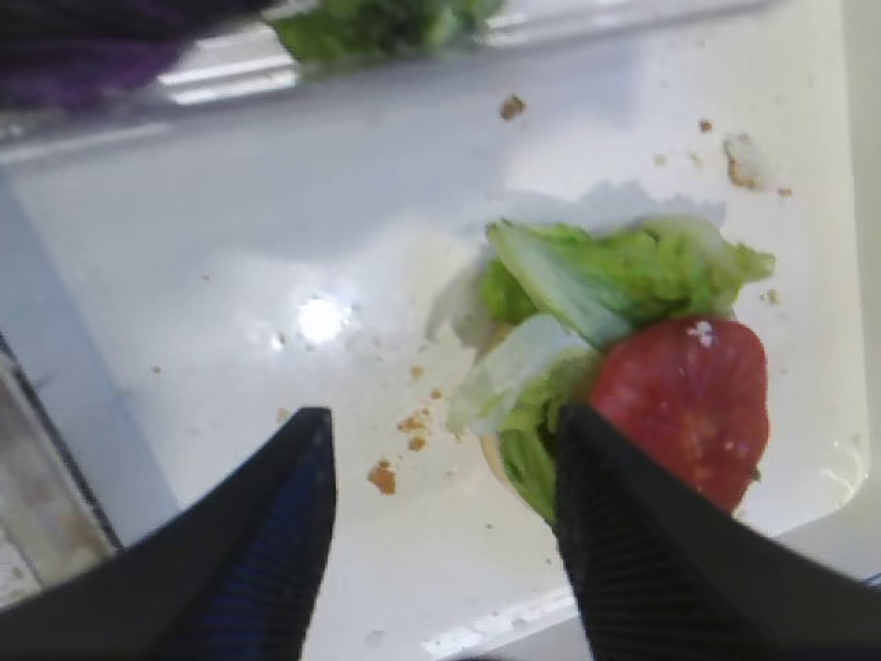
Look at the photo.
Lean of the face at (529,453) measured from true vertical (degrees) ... 27
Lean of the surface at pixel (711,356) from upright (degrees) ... 69
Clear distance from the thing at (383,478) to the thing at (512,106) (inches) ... 4.3
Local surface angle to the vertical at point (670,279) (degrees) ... 73
